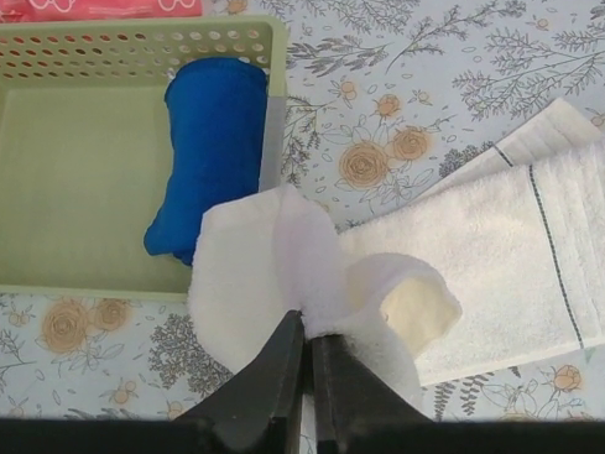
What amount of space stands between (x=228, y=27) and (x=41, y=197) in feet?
0.733

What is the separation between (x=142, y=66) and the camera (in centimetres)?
45.2

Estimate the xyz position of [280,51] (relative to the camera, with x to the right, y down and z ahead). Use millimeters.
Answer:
(-15, -123, 379)

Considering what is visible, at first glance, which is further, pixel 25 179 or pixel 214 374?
pixel 25 179

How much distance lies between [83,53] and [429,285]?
390mm

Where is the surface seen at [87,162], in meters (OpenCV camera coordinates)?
(-0.188, -0.056, 0.473)

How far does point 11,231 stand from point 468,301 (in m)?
0.387

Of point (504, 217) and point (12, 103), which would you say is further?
point (12, 103)

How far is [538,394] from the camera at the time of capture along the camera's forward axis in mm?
367

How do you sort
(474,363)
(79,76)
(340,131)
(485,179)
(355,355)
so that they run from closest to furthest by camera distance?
(355,355) → (474,363) → (485,179) → (340,131) → (79,76)

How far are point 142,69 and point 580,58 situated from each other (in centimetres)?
36.0

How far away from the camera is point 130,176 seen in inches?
18.19

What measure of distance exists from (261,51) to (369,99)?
0.097 m

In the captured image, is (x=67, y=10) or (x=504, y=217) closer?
(x=504, y=217)

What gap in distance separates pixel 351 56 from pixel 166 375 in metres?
0.306

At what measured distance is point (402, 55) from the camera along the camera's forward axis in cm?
45.5

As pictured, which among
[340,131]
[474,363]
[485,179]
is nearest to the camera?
[474,363]

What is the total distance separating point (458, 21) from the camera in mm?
455

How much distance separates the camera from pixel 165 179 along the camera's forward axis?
17.95 inches

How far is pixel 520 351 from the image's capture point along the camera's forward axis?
0.376m

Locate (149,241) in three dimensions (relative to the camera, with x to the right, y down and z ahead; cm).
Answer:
(-11.7, 1.2, 40.9)

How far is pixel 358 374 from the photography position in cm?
9.6

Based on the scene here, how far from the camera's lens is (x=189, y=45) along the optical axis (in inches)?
16.51
